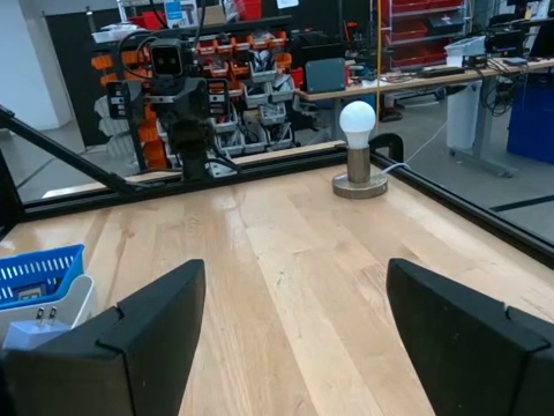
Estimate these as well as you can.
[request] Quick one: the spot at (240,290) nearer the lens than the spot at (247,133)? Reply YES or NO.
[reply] YES
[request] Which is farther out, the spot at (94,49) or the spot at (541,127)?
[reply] spot at (541,127)
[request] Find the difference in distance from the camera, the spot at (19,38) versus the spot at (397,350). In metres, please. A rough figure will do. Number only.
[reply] 4.3
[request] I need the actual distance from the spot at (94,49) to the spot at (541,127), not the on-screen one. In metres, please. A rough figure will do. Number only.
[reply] 3.3
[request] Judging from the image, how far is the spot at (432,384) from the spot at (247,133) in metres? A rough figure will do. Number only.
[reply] 2.4
